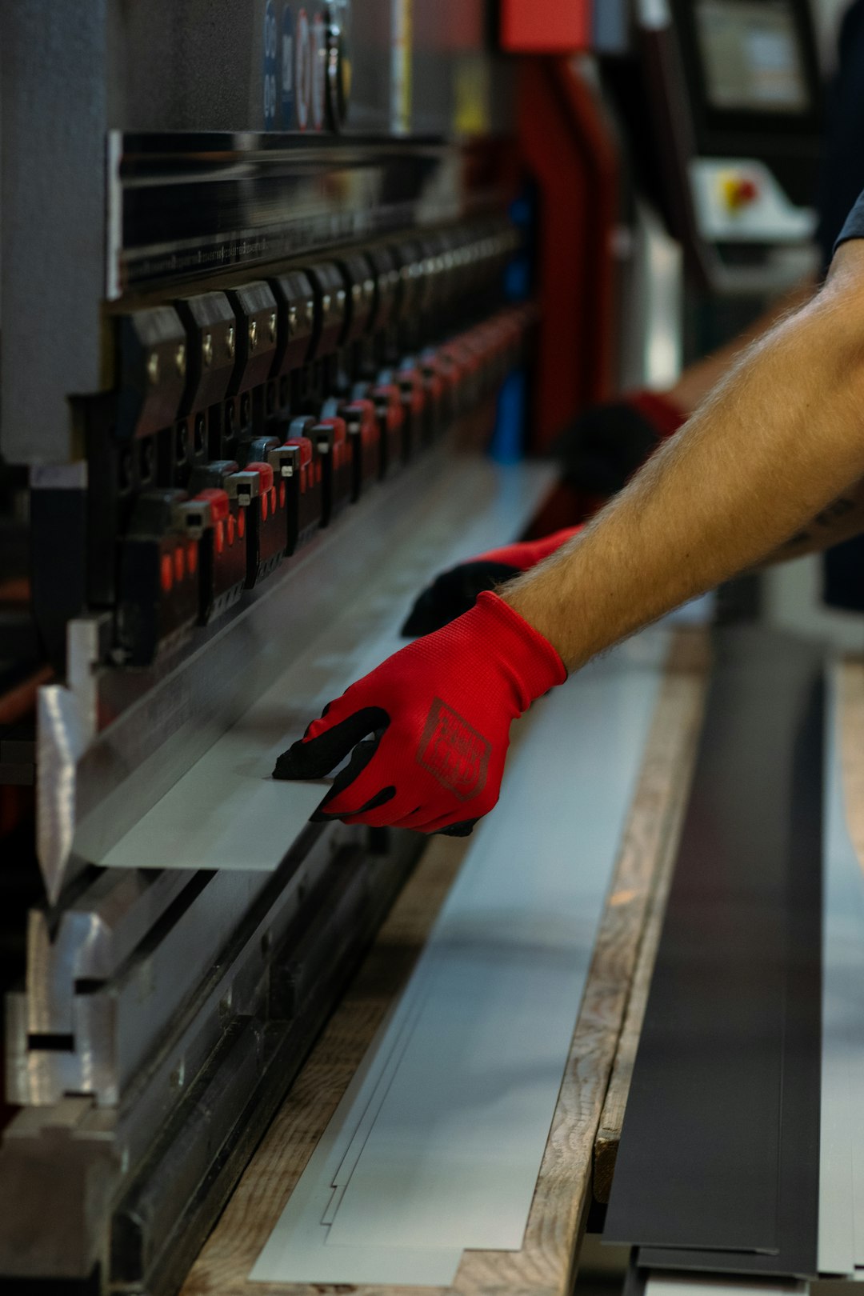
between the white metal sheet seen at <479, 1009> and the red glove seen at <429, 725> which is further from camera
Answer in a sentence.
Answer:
Of the white metal sheet seen at <479, 1009> and the red glove seen at <429, 725>, the camera is farther from the white metal sheet.
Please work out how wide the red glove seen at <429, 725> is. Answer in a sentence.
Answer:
The width of the red glove seen at <429, 725> is 11 cm.
